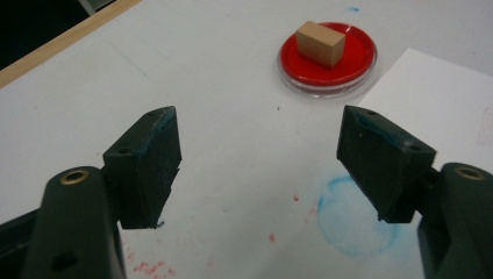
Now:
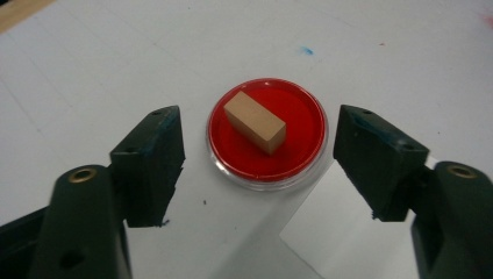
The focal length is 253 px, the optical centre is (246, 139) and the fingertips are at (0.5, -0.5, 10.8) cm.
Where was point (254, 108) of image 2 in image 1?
[320, 28]
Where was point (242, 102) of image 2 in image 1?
[310, 26]
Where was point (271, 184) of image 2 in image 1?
[333, 87]
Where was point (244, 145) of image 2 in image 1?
[309, 64]
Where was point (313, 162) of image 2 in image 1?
[365, 72]
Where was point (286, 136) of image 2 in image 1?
[344, 54]
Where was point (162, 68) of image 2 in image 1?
[235, 29]
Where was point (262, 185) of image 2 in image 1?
[325, 90]
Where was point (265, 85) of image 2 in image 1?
[324, 23]
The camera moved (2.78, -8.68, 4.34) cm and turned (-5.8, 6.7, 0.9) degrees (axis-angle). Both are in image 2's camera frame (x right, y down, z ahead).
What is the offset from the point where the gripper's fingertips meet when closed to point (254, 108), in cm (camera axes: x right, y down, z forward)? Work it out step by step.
Match in image 1: (320, 28)
Lens distortion: small
Corrected for the turn = (320, 28) rotated by (5.8, -6.7, -0.9) degrees = (290, -1)
Parallax in y = -1 - 108 = -109 px
Pixels from centre = -1 - 139 = -140 px
Depth = (focal length * move down - pixels from centre * move ahead) / parallax = (253 * (-8.68) - (-140) * 4.34) / (-109) = (-2196.04 - (-607.6)) / (-109) = -1588.44 / (-109) = 14.6 cm
Right of the camera = (x - centre x) * depth / focal length = (254 - 246) * 14.6 / 253 = 0.5 cm
Down from the camera = (y - centre y) * depth / focal length = (108 - 139) * 14.6 / 253 = -1.8 cm
From the fingertips = (right, down, depth) - fingertips = (0.5, -1.8, 14.6) - (0.5, -0.5, 10.8) = (0.0, -1.3, 3.8) cm
Would closing now pinch that exact spot? no
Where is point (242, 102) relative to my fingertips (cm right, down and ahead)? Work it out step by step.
Match in image 1: (310, 26)
Lens distortion: small
Corrected for the turn = (310, 26) rotated by (5.8, -6.7, -0.9) degrees = (280, -4)
Parallax in y = -4 - 102 = -106 px
Pixels from centre = -4 - 139 = -143 px
Depth = (focal length * move down - pixels from centre * move ahead) / parallax = (253 * (-8.68) - (-143) * 4.34) / (-106) = (-2196.04 - (-620.62)) / (-106) = -1575.42 / (-106) = 14.9 cm
Right of the camera = (x - centre x) * depth / focal length = (242 - 246) * 14.9 / 253 = -0.2 cm
Down from the camera = (y - centre y) * depth / focal length = (102 - 139) * 14.9 / 253 = -2.2 cm
From the fingertips = (right, down, depth) - fingertips = (-0.2, -2.2, 14.9) - (0.5, -0.5, 10.8) = (-0.7, -1.7, 4.1) cm
Would closing now pinch that exact spot? no
